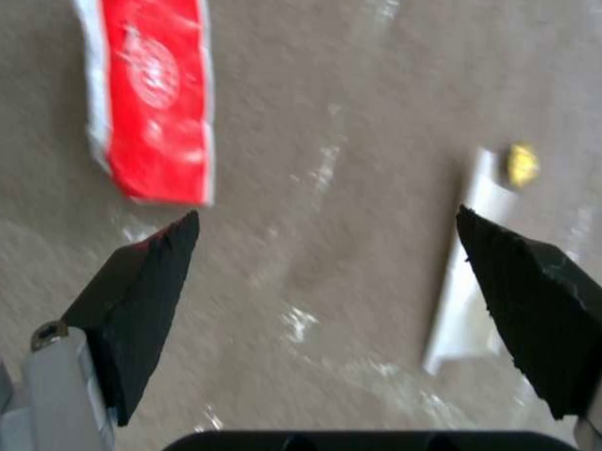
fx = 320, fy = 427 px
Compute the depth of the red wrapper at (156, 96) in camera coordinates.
About 25.4 centimeters.
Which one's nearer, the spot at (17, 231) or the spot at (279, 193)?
The spot at (17, 231).
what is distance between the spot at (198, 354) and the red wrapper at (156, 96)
About 19.5 centimeters.
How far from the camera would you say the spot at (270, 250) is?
About 35.3 centimeters.
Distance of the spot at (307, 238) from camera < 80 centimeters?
Yep.
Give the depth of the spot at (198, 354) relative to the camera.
About 33.2 centimeters.
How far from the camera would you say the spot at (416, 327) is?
About 47.5 centimeters.
